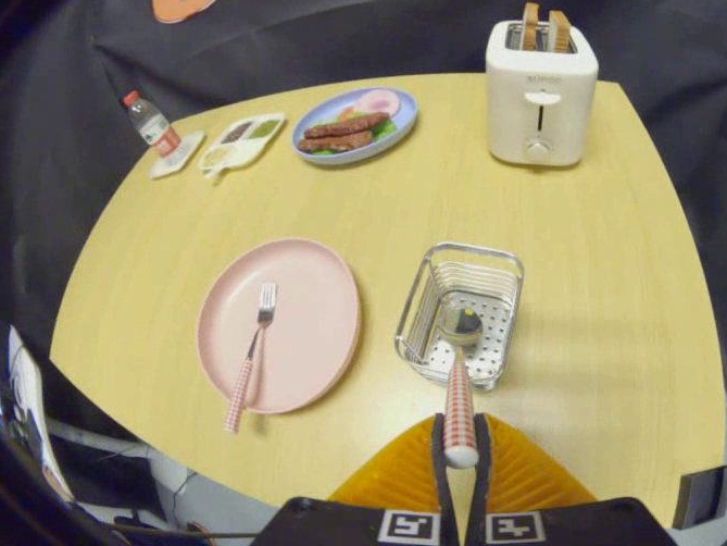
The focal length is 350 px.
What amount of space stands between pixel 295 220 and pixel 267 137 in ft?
0.78

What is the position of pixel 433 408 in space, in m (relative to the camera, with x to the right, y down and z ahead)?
(0.056, 0.141, 0.293)

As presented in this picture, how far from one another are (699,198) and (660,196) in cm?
63.1

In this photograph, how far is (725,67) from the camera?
1.043ft

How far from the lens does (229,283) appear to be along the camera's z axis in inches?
16.20

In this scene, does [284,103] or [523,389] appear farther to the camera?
[284,103]

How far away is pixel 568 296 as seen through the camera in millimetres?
300

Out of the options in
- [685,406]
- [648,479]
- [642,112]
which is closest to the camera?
[648,479]

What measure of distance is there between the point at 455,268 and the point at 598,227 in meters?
0.19

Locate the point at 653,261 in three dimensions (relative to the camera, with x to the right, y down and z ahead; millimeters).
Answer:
(305, -13, 280)

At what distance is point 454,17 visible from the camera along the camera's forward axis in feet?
1.68

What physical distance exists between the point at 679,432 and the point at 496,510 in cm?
28.0

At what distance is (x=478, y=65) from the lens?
613 millimetres

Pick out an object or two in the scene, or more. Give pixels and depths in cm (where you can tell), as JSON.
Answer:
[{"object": "small divided dish", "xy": [243, 141], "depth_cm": 58.5}, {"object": "water bottle", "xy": [150, 124]}, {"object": "wooden table", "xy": [421, 193], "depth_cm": 42.7}, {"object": "white toaster", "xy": [541, 92], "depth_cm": 28.9}, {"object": "spoon", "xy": [461, 380]}, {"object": "pink plate", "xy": [314, 309], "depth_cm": 37.2}]

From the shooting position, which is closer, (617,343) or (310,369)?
(617,343)

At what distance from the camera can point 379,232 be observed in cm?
41.3

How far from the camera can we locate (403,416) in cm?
29.8

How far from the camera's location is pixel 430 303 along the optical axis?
1.001 feet
